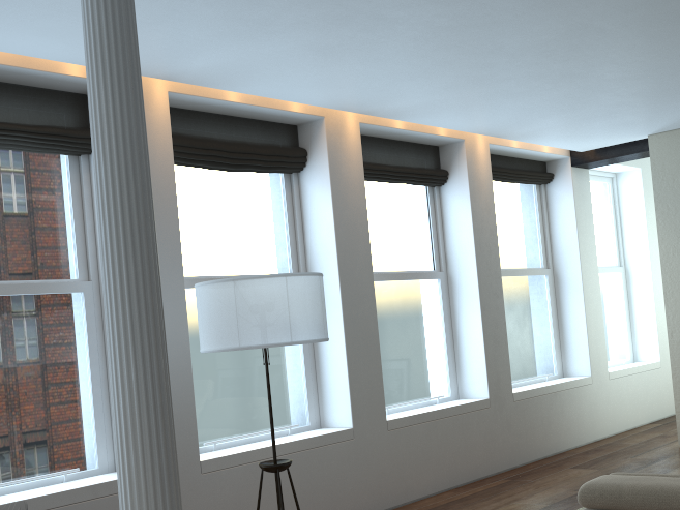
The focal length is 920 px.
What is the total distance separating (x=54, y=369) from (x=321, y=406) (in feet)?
7.37

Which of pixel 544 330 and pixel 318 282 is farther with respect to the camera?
pixel 544 330

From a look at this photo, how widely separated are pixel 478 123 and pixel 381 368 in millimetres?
2206

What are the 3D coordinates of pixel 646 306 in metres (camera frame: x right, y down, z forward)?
(3.69, 0.62, 11.00)

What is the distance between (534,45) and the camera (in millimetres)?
5537

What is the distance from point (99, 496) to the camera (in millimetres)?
5102

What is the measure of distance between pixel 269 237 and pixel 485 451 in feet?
9.23

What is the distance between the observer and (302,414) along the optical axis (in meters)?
6.83

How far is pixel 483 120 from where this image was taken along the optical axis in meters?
7.53

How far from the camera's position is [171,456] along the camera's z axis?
2.60 metres

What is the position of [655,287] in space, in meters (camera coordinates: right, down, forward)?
(3.79, 0.39, 11.00)

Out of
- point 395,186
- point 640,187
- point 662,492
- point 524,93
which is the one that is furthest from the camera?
point 640,187

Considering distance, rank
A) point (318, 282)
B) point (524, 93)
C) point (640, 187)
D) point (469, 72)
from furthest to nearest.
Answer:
point (640, 187) → point (524, 93) → point (469, 72) → point (318, 282)

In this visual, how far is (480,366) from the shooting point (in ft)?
26.8

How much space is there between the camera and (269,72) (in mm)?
5616

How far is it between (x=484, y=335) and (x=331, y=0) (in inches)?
172

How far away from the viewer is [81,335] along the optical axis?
5.53 m

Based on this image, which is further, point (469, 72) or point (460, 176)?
point (460, 176)

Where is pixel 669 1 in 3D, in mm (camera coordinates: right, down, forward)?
(1755, -1349, 4963)

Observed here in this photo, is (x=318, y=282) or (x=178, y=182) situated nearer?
(x=318, y=282)

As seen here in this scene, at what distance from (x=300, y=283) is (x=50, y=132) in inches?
72.1

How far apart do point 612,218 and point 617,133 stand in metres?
2.69

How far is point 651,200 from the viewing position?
1118 centimetres
